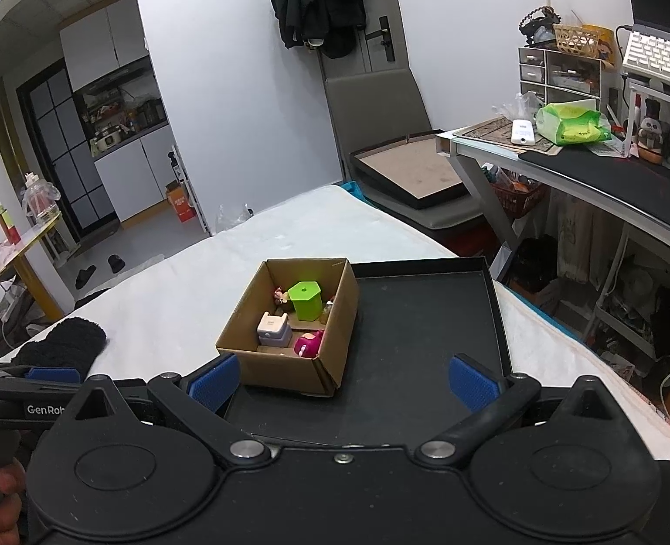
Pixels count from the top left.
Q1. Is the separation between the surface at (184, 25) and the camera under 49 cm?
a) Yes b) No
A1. b) No

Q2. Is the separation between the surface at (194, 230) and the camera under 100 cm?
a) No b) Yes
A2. a) No

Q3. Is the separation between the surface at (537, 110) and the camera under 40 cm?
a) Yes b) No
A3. b) No

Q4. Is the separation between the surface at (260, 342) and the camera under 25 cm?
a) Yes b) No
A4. b) No

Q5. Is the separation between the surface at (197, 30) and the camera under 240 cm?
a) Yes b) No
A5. a) Yes

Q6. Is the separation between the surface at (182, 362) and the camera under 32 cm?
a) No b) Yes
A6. a) No

